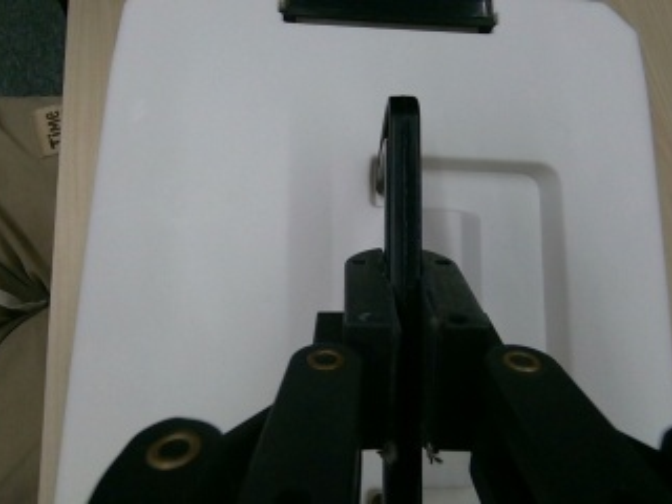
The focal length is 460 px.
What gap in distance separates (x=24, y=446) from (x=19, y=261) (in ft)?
0.555

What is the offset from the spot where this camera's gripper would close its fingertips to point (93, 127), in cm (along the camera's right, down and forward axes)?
(-19.8, -10.4, 24.0)

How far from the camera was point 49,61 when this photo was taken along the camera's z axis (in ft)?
3.533

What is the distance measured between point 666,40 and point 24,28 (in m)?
1.294

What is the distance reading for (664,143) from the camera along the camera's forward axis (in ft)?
1.304

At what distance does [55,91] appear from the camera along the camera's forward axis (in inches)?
41.58

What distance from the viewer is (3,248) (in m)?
0.424

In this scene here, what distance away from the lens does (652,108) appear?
40.8 centimetres

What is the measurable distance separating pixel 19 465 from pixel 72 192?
220 mm

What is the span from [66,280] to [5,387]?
14.2 centimetres

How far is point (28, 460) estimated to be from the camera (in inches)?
14.28

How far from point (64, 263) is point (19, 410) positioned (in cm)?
14.9

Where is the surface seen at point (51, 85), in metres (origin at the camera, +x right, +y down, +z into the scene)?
(-0.654, -0.384, 1.060)

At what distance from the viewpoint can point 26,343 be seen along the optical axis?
1.342 feet

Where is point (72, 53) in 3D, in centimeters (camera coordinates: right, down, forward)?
(-21.1, -15.9, 36.9)

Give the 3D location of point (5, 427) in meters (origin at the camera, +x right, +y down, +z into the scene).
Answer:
(-0.264, 0.140, 0.368)

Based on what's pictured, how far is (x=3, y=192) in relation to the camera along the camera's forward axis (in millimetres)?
418

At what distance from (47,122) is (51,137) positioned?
1.6 cm

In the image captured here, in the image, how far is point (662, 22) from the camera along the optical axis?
436 mm
